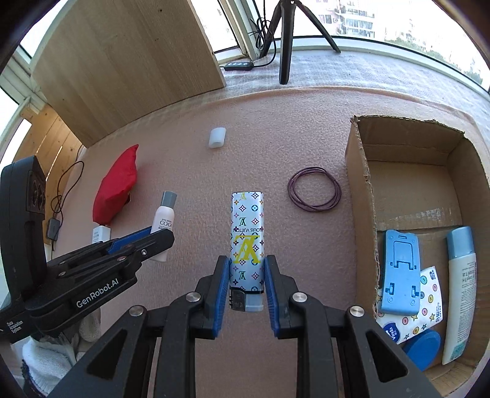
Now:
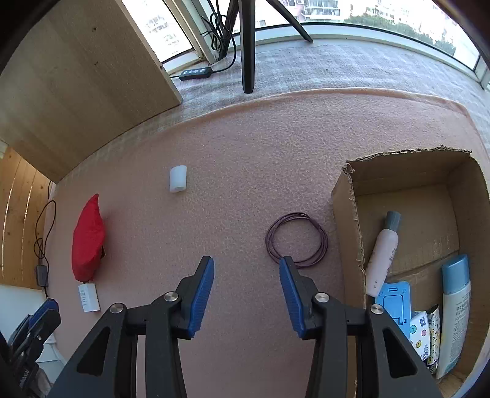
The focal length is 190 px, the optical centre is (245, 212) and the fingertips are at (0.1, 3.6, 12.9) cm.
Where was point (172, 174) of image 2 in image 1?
[212, 133]
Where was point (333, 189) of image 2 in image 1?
[346, 150]
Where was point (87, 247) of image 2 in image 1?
[117, 185]
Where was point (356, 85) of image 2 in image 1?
[372, 87]
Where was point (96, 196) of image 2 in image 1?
[135, 146]
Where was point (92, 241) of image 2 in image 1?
[123, 181]
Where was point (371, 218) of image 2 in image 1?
[379, 179]
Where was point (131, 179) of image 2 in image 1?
[172, 138]
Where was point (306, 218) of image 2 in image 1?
[323, 172]
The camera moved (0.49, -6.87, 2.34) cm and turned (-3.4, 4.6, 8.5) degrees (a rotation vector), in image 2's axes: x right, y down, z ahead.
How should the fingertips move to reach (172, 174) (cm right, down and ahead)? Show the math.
Match in image 1: (212, 133)
Lens distortion: too large to triangulate
Depth ≈ 20.6 cm
Right of the camera ≈ -8.6 cm
Down from the camera ≈ -4.4 cm
Offset = (right, down, depth) − fingertips = (-8.6, -4.4, 20.6) − (0.1, 3.6, 12.9) = (-8.7, -8.0, 7.7) cm
If I closed now, would that point be between the fingertips? no
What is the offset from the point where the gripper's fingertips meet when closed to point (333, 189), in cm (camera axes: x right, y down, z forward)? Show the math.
Match in image 1: (346, 150)
Lens distortion: too large to triangulate
Depth ≈ 14.4 cm
Right of the camera ≈ 7.3 cm
Down from the camera ≈ -1.8 cm
Offset = (right, down, depth) − fingertips = (7.3, -1.8, 14.4) − (0.1, 3.6, 12.9) = (7.2, -5.4, 1.5) cm
If I closed now, would that point be between the fingertips? no
